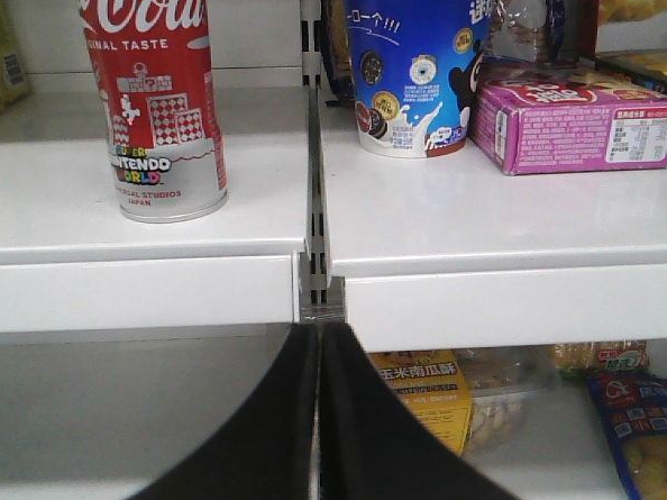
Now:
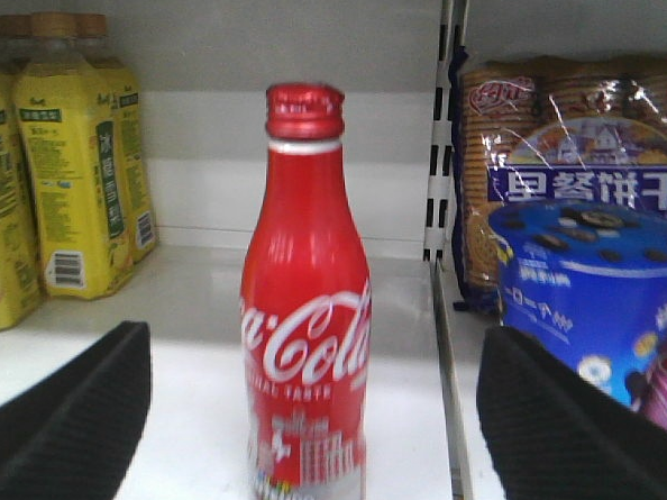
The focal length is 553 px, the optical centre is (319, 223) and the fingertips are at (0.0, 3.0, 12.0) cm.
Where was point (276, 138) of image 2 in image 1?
out of view
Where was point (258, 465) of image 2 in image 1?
[115, 143]
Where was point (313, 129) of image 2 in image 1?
out of view
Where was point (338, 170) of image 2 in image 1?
out of view
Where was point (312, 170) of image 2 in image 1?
out of view
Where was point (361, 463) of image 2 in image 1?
[213, 138]
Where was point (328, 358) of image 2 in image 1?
[158, 4]
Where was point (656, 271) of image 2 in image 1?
out of view
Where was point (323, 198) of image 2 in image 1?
out of view
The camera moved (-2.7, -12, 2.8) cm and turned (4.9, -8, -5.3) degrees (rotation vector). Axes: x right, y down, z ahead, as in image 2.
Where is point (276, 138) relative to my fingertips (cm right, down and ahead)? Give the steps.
In image 1: out of view, so can't triangulate
Estimated depth ~ 19.2 cm
Right of the camera = (x - centre x) * depth / focal length = (276 - 319) * 19.2 / 553 = -1.5 cm
Down from the camera = (y - centre y) * depth / focal length = (138 - 223) * 19.2 / 553 = -3.0 cm
Offset = (right, down, depth) - fingertips = (-1.5, -3.0, 19.2) - (0.0, 3.0, 12.0) = (-1.5, -6.0, 7.2) cm
Between the fingers? no
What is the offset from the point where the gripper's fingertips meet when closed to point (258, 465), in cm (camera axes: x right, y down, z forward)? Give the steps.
In image 1: (115, 143)
Lens distortion: small
Without the rotation = (115, 143) rotated by (-4.9, 8, 5.3) degrees = (206, 179)
Shift in y = 179 - 465 = -286 px
Pixels from centre = 179 - 223 = -44 px
Depth = (focal length * move down - pixels from centre * move ahead) / shift = (553 * (-12) - (-44) * 2.8) / (-286) = (-6636 - (-123.2)) / (-286) = -6512.8 / (-286) = 22.8 cm
Right of the camera = (x - centre x) * depth / focal length = (258 - 319) * 22.8 / 553 = -2.5 cm
Down from the camera = (y - centre y) * depth / focal length = (465 - 223) * 22.8 / 553 = 10.0 cm
Offset = (right, down, depth) - fingertips = (-2.5, 10.0, 22.8) - (0.0, 3.0, 12.0) = (-2.5, 7.0, 10.8) cm
Between the fingers? no
